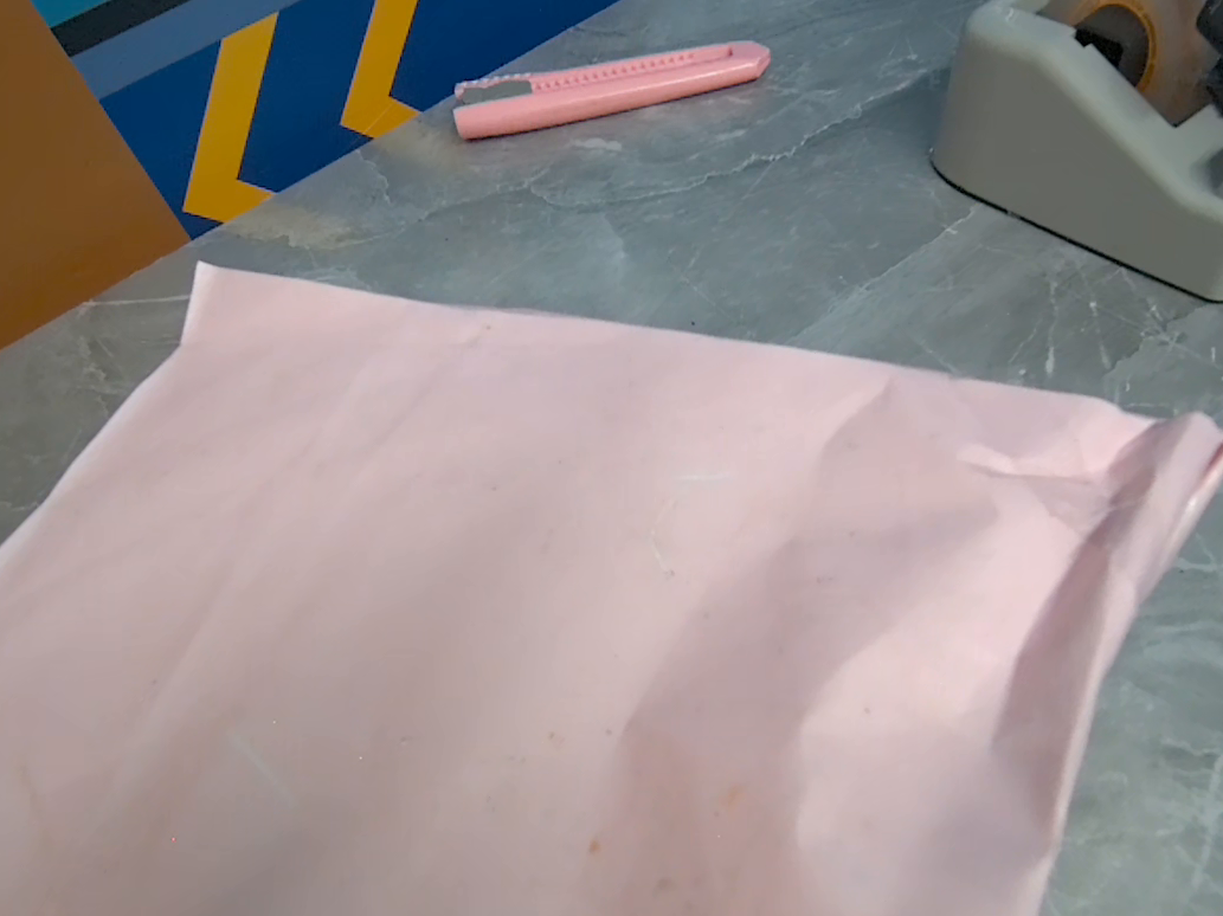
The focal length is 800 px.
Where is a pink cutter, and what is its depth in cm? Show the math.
Location: (611, 88)
Endpoints: (454, 113), (768, 66)
Span in the image = sqrt((768 - 454)**2 + (113 - 66)**2) = 317 px
True span ~ 14.0 cm
Depth = focal length * true span / span in the image = 800 * 14.0 / 317 = 35.3 cm
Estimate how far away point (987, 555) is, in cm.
11.2
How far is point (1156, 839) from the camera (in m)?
0.168
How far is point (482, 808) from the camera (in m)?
0.110
